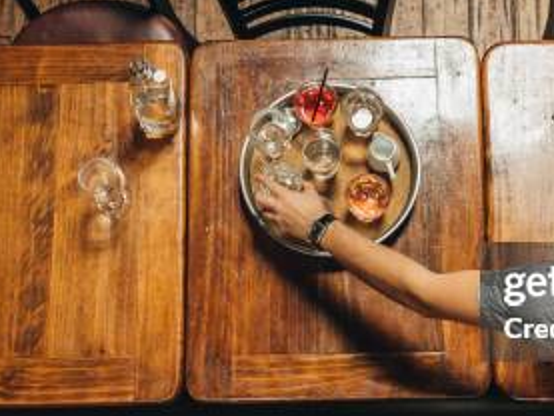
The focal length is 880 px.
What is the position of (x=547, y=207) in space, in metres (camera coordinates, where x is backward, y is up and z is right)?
(-1.83, 0.00, 0.57)

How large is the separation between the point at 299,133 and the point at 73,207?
508 millimetres

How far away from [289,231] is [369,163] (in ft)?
0.74

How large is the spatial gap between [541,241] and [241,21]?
100 cm

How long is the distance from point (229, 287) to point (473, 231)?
1.73 ft

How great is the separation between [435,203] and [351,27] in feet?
2.44

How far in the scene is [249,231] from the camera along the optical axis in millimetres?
1904

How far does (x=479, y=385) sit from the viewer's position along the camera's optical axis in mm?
1789

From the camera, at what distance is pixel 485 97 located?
1.90 meters

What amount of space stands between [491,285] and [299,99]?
0.58 meters

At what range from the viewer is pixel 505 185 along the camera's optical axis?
72.7 inches

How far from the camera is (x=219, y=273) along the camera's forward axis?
1.90 meters

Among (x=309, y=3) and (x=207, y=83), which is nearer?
(x=207, y=83)

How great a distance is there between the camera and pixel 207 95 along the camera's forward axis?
197 centimetres

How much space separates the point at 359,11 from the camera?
229 centimetres

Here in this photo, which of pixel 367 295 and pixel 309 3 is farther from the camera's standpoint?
pixel 309 3

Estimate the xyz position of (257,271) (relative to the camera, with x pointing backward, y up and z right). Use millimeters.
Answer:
(-1886, -132, -40)

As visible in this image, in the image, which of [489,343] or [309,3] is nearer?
[489,343]

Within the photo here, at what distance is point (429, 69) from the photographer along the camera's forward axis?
192cm

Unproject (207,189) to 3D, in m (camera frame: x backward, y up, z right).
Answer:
(-1.93, 0.04, -0.15)

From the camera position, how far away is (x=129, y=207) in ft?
6.35
